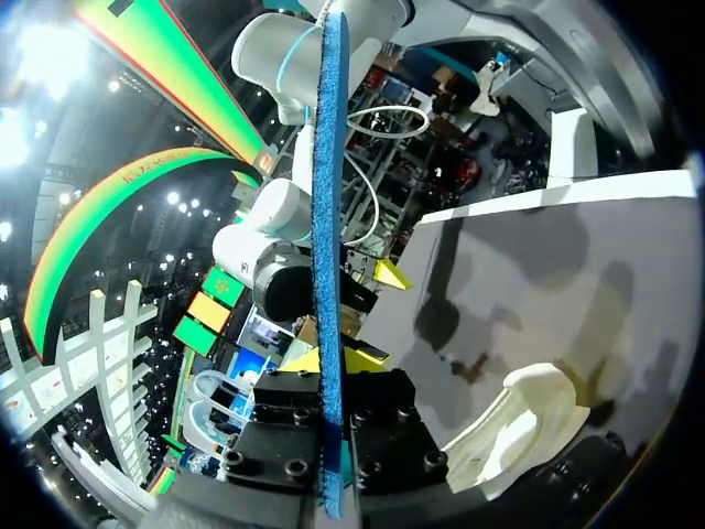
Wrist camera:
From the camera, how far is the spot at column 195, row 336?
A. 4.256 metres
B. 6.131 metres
B
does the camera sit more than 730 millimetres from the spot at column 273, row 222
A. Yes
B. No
B
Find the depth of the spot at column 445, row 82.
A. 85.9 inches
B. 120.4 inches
B
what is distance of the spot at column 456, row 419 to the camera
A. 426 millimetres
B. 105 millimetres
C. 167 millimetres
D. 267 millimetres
D
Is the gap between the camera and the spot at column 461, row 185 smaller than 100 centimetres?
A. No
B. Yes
A
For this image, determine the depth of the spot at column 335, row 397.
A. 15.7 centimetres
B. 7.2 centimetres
B
